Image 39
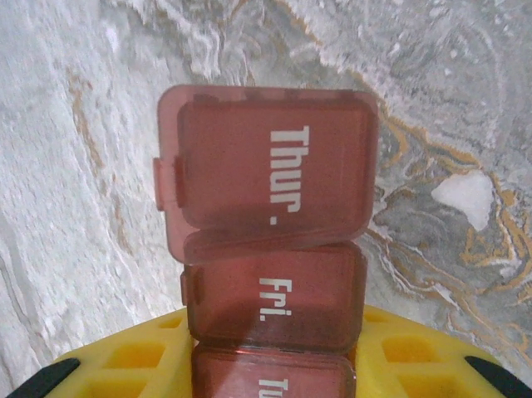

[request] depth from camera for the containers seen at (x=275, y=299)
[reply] 69 mm
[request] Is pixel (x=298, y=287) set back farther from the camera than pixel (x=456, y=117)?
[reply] No
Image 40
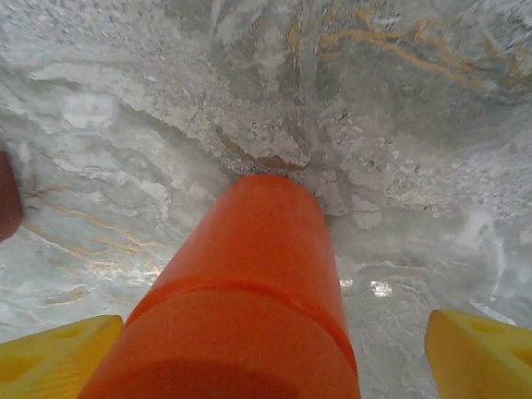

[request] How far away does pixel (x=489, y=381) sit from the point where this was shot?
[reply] 68 mm
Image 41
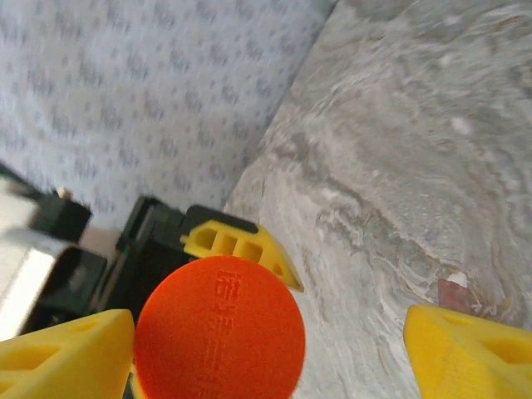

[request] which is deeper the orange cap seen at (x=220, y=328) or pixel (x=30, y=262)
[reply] Pixel (x=30, y=262)
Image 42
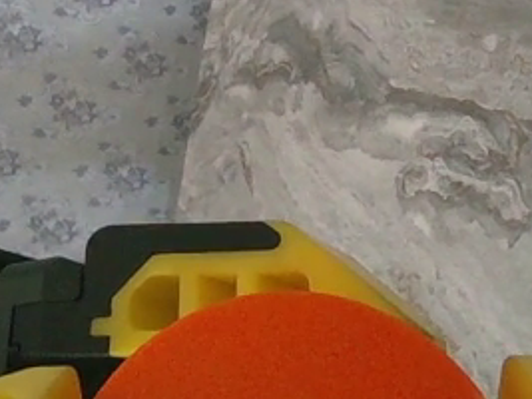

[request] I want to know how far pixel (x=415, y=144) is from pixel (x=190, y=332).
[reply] 418 mm
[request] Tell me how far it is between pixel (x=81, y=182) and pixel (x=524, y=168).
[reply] 472 mm
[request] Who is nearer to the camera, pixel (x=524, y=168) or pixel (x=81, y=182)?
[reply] Pixel (x=524, y=168)
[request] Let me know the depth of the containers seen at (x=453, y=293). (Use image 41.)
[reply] 265 mm
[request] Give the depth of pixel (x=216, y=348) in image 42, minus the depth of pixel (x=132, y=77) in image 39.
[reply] -100 mm
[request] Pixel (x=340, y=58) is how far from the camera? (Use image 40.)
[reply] 137 mm
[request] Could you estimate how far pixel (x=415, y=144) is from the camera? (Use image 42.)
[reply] 486 mm
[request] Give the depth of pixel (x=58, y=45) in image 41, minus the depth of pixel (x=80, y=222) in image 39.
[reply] 393 mm
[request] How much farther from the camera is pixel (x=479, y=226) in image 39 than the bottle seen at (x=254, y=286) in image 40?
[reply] 46 mm
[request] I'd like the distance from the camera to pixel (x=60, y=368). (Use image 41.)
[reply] 62 mm
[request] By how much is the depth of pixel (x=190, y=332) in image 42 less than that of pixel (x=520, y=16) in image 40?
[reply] 44 mm
